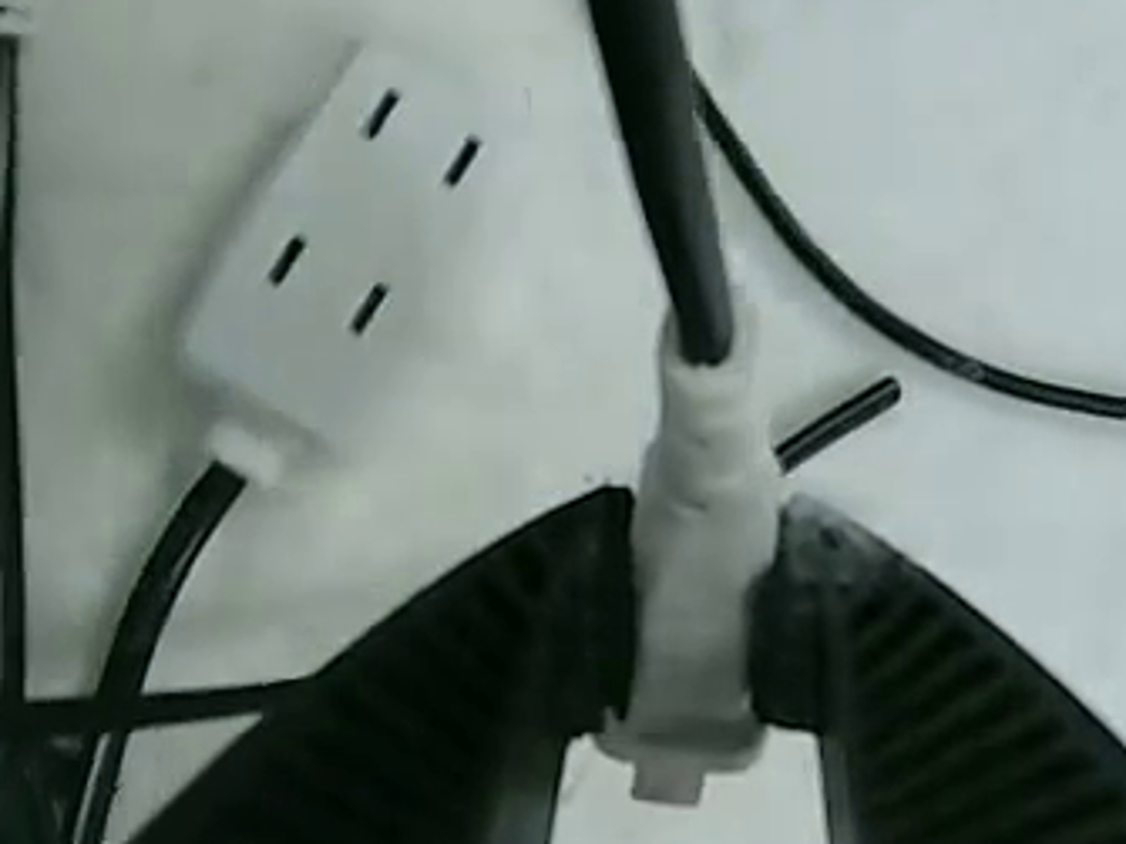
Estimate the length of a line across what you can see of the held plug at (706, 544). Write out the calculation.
Physical span: about 1.2 cm
Endpoints: (633, 534), (776, 555)
Apparent span = sqrt((776 - 633)^2 + (555 - 534)^2) = 145 px
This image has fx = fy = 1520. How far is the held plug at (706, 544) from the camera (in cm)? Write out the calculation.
Distance from the camera = focal length * physical span / apparent span = 1520 * 1.2 / 145 = 12.6 cm
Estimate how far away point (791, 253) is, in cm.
21.9
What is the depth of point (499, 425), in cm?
21.2
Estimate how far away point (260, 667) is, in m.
0.205
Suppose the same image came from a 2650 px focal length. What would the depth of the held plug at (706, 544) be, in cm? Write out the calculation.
Distance from the camera = focal length * physical span / apparent span = 2650 * 1.2 / 145 = 21.9 cm
